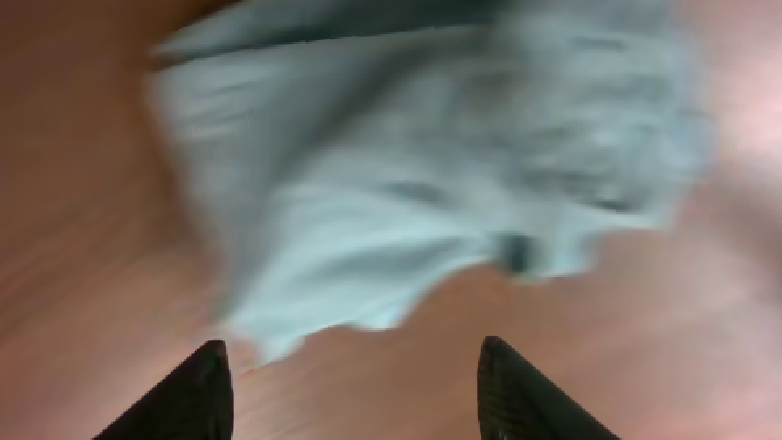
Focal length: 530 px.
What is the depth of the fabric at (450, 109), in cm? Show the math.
Real span ≈ 25.0 cm
Edge pixels: (190, 196), (681, 33)
Apparent span = sqrt((681 - 190)^2 + (196 - 33)^2) = 517 px
Distance from the camera = focal length * real span / apparent span = 530 * 25.0 / 517 = 25.6 cm
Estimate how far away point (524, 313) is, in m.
0.281
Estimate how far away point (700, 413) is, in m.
0.296
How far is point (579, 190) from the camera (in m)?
0.264
